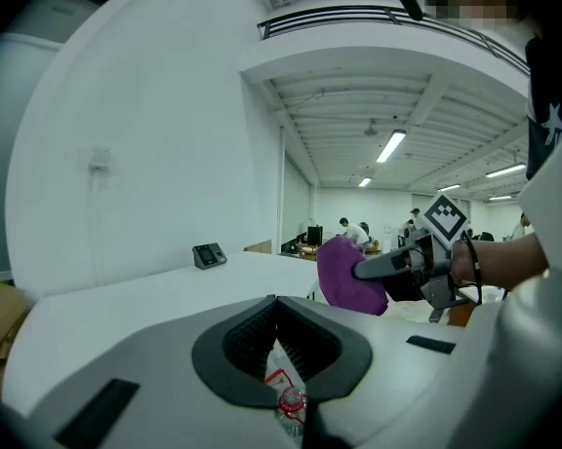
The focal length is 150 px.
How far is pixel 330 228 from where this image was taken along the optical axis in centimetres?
509.9

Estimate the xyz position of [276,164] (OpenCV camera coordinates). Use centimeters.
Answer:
(-5.9, -87.6, 204.1)

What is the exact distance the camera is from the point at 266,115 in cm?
163.3

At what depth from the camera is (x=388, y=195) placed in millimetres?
4777

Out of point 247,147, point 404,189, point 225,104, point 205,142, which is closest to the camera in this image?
point 205,142

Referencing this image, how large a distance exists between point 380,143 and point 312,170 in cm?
214.1

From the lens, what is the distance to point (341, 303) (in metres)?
0.21

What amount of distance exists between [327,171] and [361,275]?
516.6 cm

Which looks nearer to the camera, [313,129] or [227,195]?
[227,195]

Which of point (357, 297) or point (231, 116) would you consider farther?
point (231, 116)

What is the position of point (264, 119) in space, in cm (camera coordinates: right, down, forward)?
(-18.7, -131.0, 160.0)

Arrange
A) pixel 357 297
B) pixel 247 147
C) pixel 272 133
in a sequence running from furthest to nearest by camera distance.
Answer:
1. pixel 272 133
2. pixel 247 147
3. pixel 357 297

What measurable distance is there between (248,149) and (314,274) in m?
1.27

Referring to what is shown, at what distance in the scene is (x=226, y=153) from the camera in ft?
3.46

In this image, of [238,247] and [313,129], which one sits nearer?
[238,247]

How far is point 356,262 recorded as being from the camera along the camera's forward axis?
22.9 centimetres

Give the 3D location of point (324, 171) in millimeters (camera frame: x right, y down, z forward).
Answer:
(1487, -1801, 4805)

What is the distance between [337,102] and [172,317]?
8.627 ft

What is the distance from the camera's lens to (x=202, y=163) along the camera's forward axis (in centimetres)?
84.4

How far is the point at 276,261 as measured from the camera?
0.88m

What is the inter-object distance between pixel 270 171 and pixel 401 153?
124.97 inches

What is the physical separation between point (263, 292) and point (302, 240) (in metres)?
4.29

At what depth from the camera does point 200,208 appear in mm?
865
